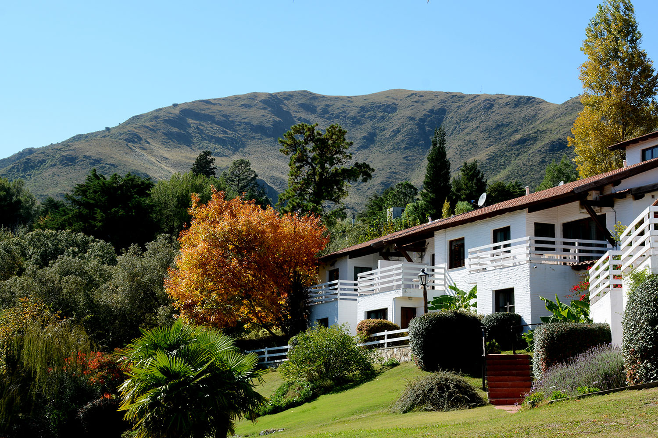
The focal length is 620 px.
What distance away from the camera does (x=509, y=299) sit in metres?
23.6

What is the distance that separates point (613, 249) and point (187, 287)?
20.2 meters

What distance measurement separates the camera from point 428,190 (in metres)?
61.9

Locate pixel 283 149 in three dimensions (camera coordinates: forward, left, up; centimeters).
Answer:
(5197, 378, 582)

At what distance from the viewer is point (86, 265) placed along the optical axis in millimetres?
39062

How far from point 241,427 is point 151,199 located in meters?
43.0

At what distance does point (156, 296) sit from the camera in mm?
37625

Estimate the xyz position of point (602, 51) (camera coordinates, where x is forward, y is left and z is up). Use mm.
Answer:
(37562, -16483, 10095)

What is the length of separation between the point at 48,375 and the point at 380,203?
59.7m

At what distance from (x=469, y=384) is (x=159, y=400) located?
858cm

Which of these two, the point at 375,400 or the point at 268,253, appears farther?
the point at 268,253

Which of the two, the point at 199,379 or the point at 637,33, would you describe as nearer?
the point at 199,379

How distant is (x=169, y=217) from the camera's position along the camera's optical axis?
6103 cm

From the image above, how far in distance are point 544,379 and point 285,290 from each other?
20260mm

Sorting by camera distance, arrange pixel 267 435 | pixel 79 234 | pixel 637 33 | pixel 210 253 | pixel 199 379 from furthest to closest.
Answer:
pixel 79 234
pixel 637 33
pixel 210 253
pixel 267 435
pixel 199 379

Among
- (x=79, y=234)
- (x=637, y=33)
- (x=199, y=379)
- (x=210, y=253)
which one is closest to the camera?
(x=199, y=379)

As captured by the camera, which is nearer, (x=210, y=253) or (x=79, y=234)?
(x=210, y=253)

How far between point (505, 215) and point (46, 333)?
17.9m

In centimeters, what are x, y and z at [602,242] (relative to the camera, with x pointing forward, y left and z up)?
(2309, -1012, -87)

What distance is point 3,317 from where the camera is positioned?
22.0 metres

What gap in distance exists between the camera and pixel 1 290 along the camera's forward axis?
3409 centimetres

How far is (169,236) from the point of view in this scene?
47406 millimetres

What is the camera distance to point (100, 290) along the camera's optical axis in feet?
122
